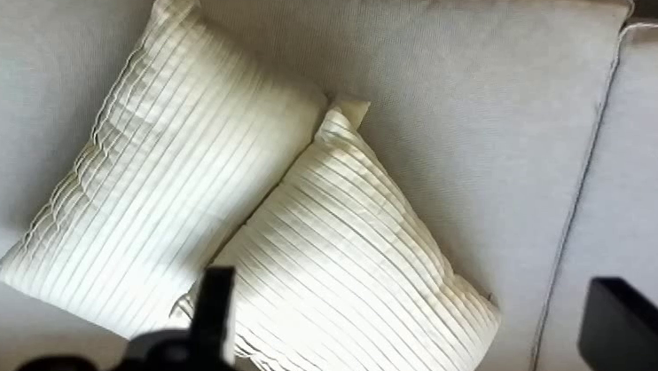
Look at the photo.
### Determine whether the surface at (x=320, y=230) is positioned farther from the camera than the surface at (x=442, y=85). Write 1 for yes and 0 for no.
0

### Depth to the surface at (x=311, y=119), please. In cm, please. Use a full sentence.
The camera sees the surface at (x=311, y=119) at a depth of 72.2 centimetres.

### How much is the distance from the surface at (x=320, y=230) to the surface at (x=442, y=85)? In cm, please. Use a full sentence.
The surface at (x=320, y=230) and the surface at (x=442, y=85) sit about 27.8 centimetres from each other.

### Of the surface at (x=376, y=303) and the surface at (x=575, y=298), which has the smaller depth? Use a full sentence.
Of the surface at (x=376, y=303) and the surface at (x=575, y=298), nearest the camera position is the surface at (x=376, y=303).

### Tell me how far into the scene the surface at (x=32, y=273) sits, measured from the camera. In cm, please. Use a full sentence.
The surface at (x=32, y=273) has a depth from the camera of 76.0 centimetres.

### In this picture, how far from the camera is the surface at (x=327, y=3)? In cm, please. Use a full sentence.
The camera is separated from the surface at (x=327, y=3) by 81.5 centimetres.

